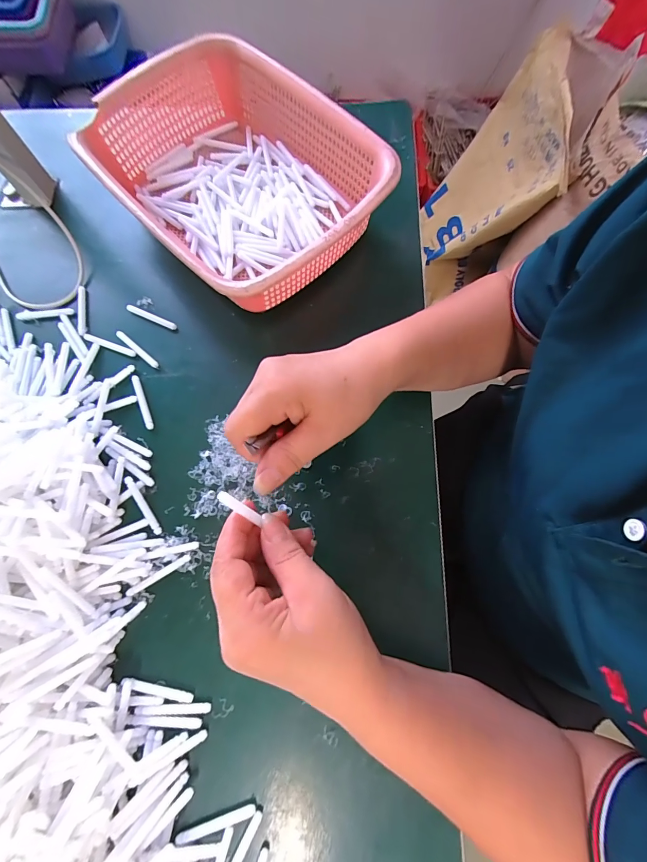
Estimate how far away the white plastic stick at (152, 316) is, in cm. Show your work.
Edge pixels: (126, 306), (177, 329)
Actual span ≈ 5.9 cm
Apparent span = √((177 - 126)² + (329 - 306)²) = 56 px
Focal length ≈ 360 px
Distance from the camera = focal length × actual span / apparent span = 360 × 5.9 / 56 = 37.9 cm
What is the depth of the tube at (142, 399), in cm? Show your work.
Edge pixels: (133, 375), (151, 430)
Actual span ≈ 5.7 cm
Apparent span = √((151 - 133)² + (430 - 375)²) = 58 px
Distance from the camera = focal length × actual span / apparent span = 360 × 5.7 / 58 = 35.4 cm
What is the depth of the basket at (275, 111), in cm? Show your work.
Edge pixels: (127, 73), (343, 255)
Actual span ≈ 29.5 cm
Apparent span = √((343 - 127)² + (255 - 73)²) = 282 px
Distance from the camera = focal length × actual span / apparent span = 360 × 29.5 / 282 = 37.7 cm
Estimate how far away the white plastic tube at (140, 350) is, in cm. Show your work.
Edge pixels: (116, 331), (159, 368)
Actual span ≈ 5.8 cm
Apparent span = √((159 - 116)² + (368 - 331)²) = 57 px
Distance from the camera = focal length × actual span / apparent span = 360 × 5.8 / 57 = 36.6 cm
